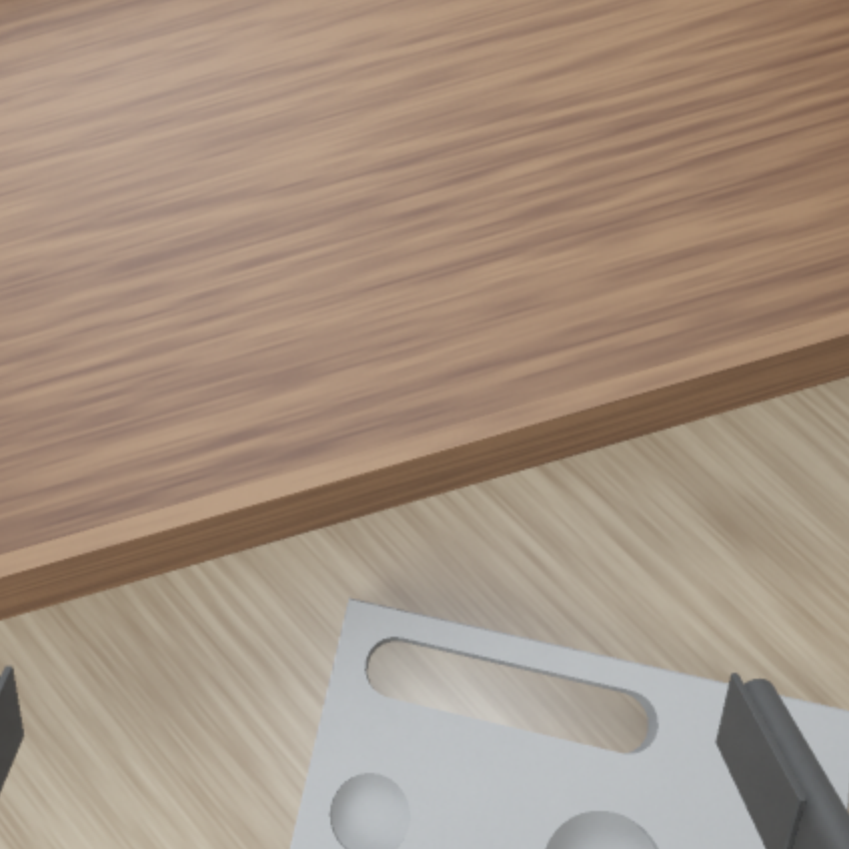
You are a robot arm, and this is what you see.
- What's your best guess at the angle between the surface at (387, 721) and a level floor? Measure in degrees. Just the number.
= 0
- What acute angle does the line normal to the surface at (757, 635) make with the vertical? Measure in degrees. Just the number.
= 0
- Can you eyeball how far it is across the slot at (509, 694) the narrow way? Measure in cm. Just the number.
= 1.4
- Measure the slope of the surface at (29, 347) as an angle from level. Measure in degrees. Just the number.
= 0
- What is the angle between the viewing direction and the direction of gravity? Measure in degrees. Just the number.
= 18
